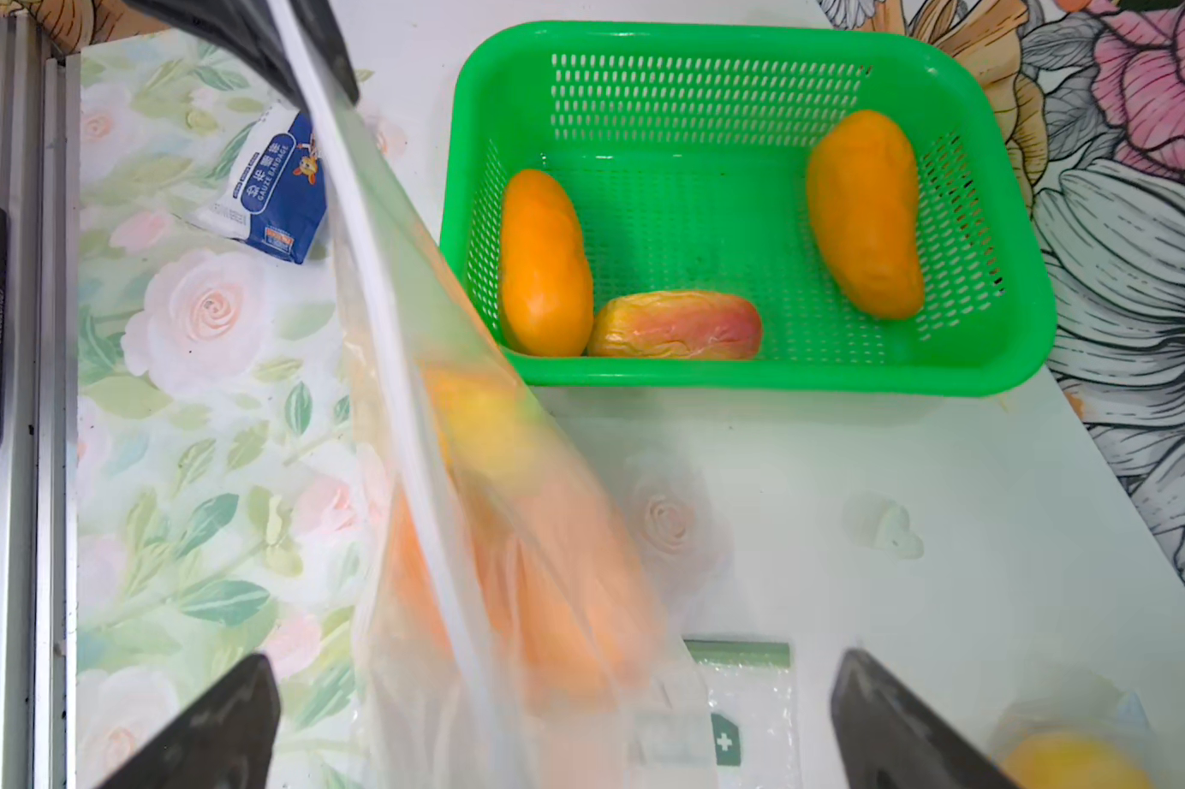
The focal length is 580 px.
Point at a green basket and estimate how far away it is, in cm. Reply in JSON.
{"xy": [674, 123], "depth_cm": 47.3}
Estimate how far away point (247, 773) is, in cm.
8.4
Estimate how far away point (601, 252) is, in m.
0.459
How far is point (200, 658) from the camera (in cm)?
35.0
